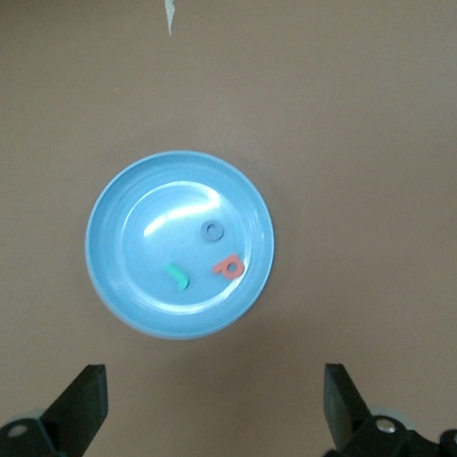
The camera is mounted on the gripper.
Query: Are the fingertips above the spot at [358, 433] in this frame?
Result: yes
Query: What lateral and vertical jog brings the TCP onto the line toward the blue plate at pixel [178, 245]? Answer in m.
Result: 0.058 to the left, 0.027 up
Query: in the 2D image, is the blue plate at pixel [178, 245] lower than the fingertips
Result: no
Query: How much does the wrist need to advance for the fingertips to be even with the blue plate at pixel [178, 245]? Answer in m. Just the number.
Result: 0.250
